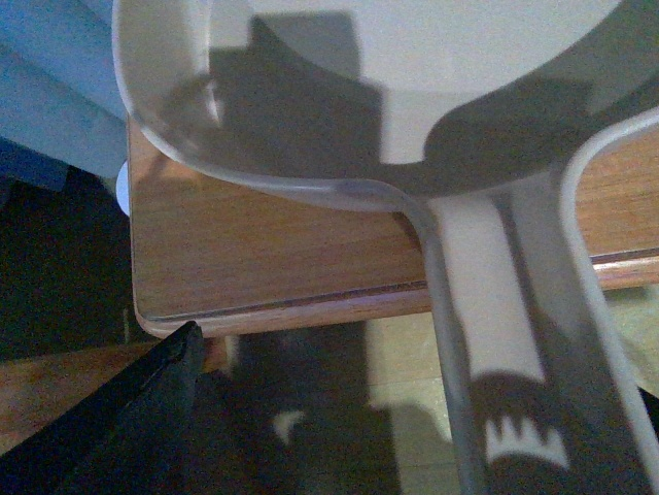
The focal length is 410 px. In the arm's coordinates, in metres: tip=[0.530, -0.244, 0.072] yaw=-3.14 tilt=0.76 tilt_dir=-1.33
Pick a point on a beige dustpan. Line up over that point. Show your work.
Beige dustpan: at (412, 92)
Going straight down, the gripper lands at: (407, 343)
Error right in the picture ≈ 0.013 m
Error up in the picture ≈ 0.096 m
Picture right, in the arm's axes = (cos(yaw), sin(yaw)) = (cos(-3.14), sin(-3.14)) = (-1.000, -0.002)
Picture up, in the arm's axes = (-sin(yaw), cos(yaw)) = (0.002, -1.000)
Move = error right · picture right + error up · picture up = 0.013 · (-1.000, -0.002) + 0.096 · (0.002, -1.000) = (-0.013, -0.096) m
Target = tip + move = (0.530, -0.244) + (-0.013, -0.096) = (0.517, -0.340) m
Distance to move = √((-0.013)² + (-0.096)²) = 0.097 m
Lined up before moving (within 0.02 m)? 0.097 ≥ 0.02, so no
